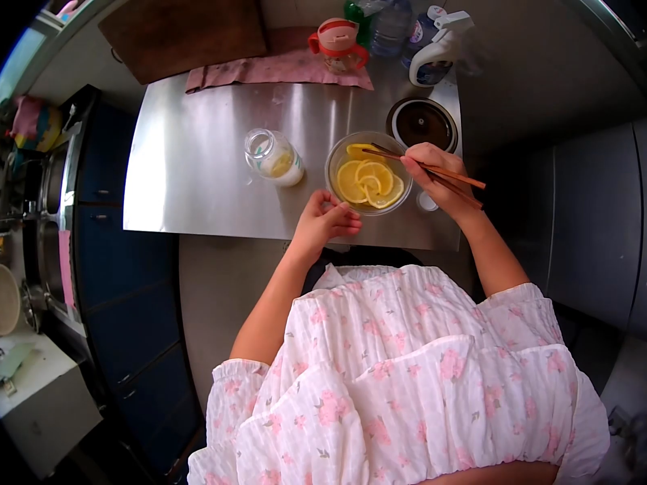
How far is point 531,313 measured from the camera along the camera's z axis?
0.224 meters

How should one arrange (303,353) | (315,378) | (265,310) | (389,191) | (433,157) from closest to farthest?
(315,378)
(303,353)
(433,157)
(265,310)
(389,191)

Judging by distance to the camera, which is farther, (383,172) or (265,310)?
(383,172)

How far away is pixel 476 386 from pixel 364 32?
0.613 meters

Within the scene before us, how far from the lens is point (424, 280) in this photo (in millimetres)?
292

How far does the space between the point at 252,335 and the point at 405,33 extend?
602 mm

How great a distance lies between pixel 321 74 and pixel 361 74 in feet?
0.268

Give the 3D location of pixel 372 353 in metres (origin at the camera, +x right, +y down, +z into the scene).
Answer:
(0.043, 0.100, 0.206)

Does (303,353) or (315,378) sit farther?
(303,353)

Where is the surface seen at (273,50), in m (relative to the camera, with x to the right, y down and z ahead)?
(-0.119, -0.424, 0.423)

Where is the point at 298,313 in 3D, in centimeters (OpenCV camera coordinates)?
(-2.7, 7.3, 25.0)

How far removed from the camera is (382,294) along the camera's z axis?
28.0cm

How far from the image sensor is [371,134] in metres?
0.392

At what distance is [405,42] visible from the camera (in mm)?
363

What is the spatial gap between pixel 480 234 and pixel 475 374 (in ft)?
0.712

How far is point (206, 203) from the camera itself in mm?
1643

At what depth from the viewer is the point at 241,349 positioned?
0.331m

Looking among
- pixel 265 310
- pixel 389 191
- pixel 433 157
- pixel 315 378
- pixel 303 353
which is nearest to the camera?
pixel 315 378

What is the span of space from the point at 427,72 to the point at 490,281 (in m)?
0.387

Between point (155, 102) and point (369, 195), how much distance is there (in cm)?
192.9

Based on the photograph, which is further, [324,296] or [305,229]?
[305,229]

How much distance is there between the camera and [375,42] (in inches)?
15.23

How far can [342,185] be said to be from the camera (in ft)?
1.410
